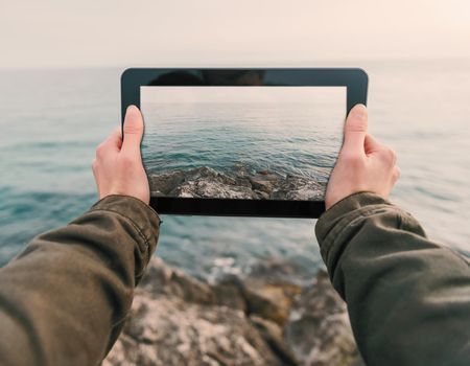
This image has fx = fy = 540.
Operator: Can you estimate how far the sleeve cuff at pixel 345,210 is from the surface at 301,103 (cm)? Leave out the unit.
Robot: 12.1
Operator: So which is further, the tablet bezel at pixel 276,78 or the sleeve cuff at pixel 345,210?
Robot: tablet bezel
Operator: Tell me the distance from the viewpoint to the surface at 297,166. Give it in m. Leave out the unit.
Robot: 0.467
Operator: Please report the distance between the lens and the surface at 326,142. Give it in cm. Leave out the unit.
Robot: 45.1
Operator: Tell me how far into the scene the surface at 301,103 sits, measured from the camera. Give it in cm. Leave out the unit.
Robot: 45.7
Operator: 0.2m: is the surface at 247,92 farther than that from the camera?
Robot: yes
